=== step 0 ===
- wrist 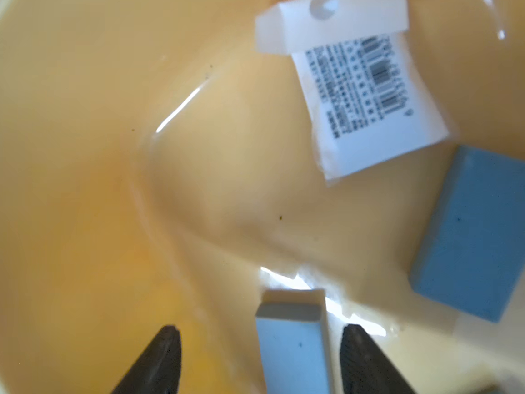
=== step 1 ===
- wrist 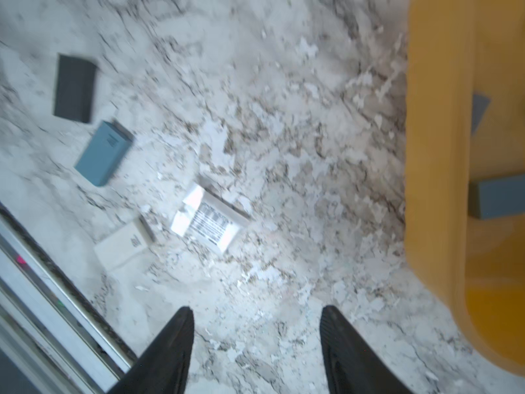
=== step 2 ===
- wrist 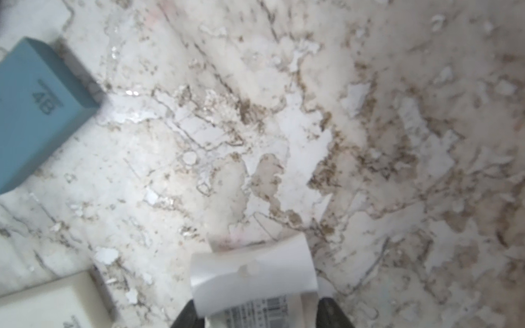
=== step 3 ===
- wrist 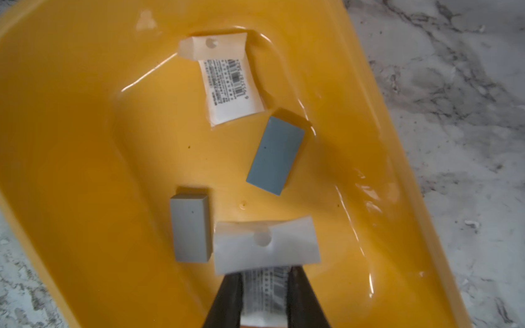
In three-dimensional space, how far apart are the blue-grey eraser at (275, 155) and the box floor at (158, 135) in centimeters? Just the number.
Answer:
8.5
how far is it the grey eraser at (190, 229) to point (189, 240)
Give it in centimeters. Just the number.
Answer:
0.8
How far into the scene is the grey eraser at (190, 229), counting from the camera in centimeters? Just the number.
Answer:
15.0
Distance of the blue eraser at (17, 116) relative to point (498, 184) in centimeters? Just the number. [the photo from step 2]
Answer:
16.1
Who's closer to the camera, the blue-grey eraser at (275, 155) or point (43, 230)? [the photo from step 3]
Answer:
point (43, 230)
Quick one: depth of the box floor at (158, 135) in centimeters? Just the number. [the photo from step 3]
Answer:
14.8
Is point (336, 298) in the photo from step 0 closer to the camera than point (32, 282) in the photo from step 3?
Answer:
yes
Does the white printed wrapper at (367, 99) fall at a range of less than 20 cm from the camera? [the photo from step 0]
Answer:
yes
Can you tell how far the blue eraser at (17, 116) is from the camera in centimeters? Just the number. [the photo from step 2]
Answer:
7.7
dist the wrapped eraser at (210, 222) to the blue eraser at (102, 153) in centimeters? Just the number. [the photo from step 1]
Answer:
9.9
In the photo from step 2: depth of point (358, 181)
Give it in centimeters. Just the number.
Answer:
9.4
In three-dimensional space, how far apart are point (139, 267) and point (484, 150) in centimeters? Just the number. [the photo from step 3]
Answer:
23.9
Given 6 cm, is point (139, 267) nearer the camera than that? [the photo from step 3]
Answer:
no
